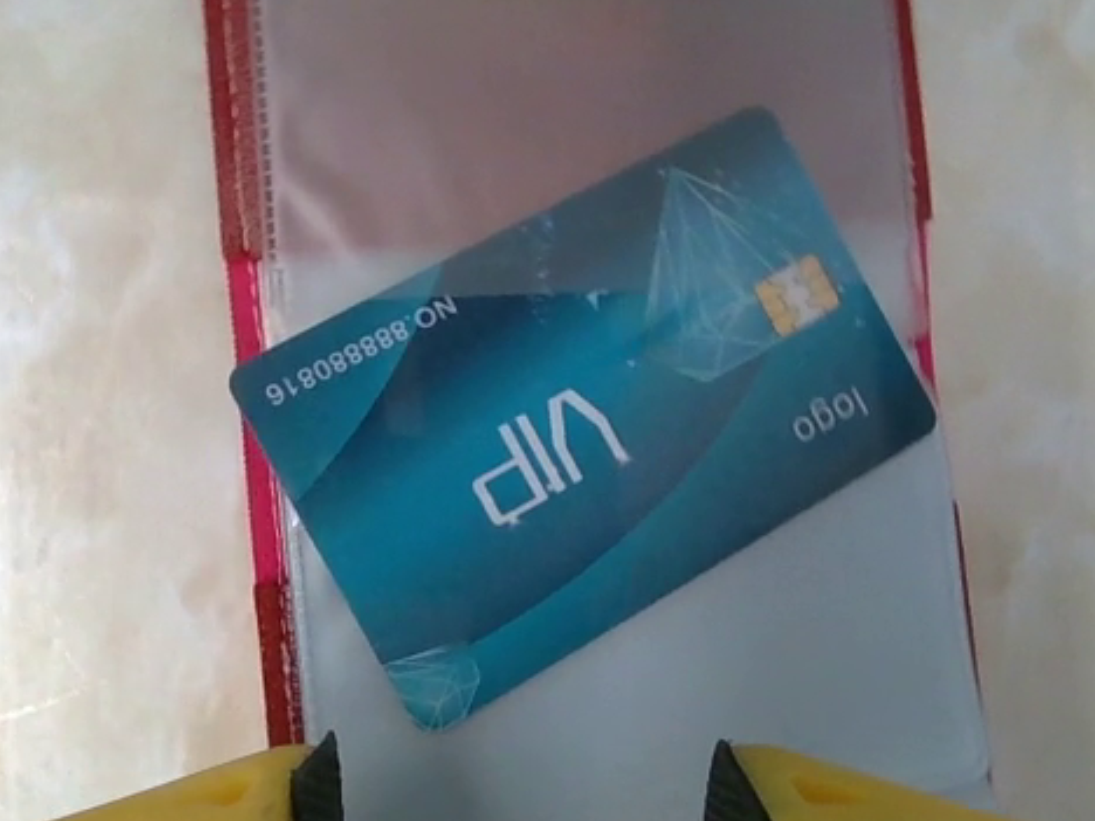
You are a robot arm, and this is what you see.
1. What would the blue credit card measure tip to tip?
It measures roughly 8.7 centimeters.
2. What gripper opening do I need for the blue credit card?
That'd be about 5.4 centimeters.
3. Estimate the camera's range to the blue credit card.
Roughly 12.5 centimeters from the viewpoint.
